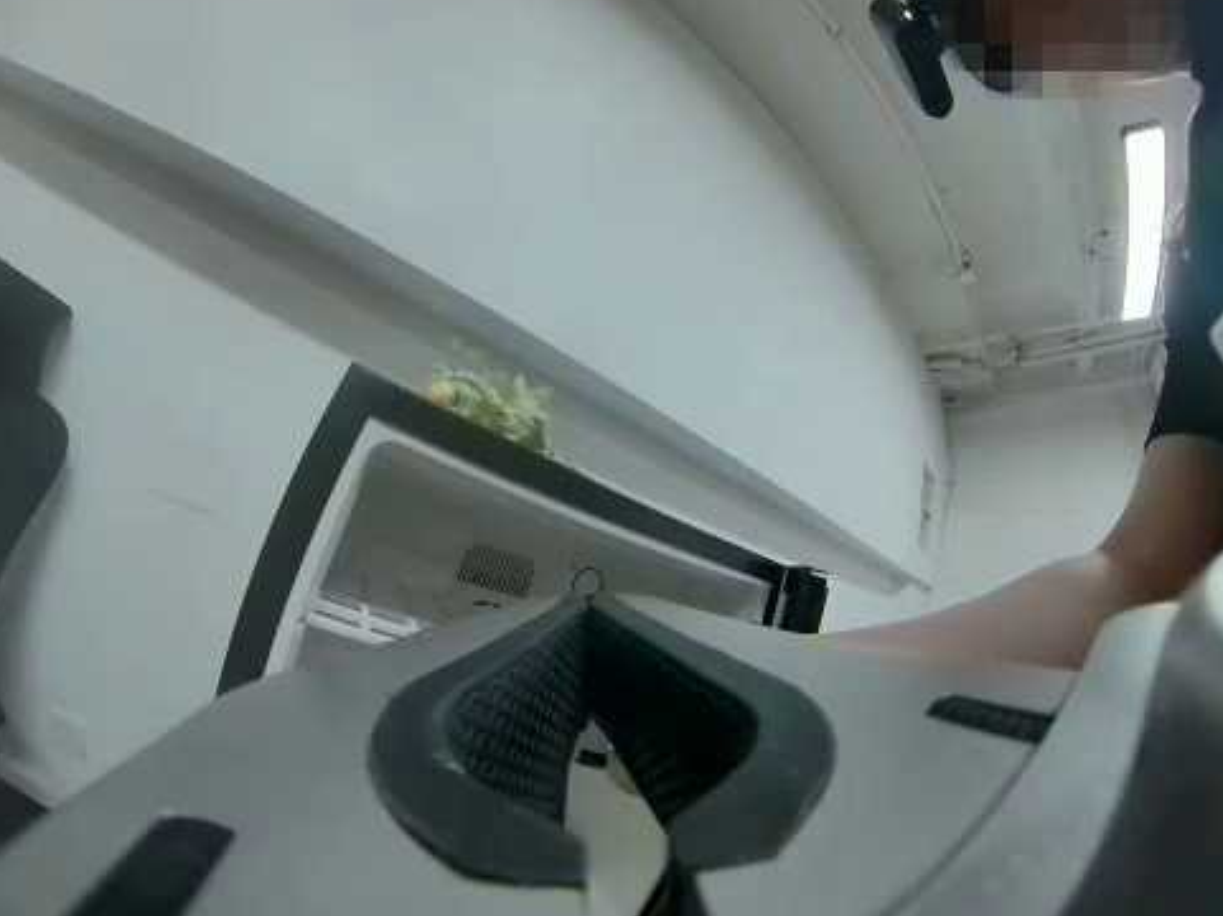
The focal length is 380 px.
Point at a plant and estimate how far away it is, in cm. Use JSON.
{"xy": [489, 395], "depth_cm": 40.2}
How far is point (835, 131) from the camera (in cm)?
130.0
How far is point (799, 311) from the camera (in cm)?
117.7
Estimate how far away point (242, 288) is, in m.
0.497
